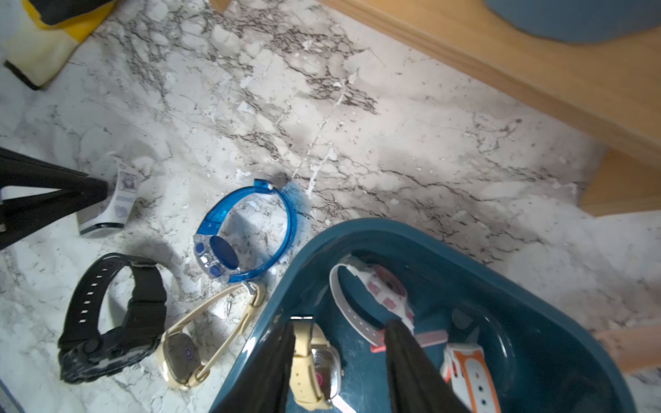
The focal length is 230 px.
Question: If I tell someone standing where the camera is to look left of the black watch @ (95, 355) to find the blue watch @ (217, 257), is that correct advice?
Answer: No.

Question: If a robot correctly reported which side of the tan watch @ (308, 362) the black watch @ (95, 355) is on, what did it report, right or left?
Answer: Left.

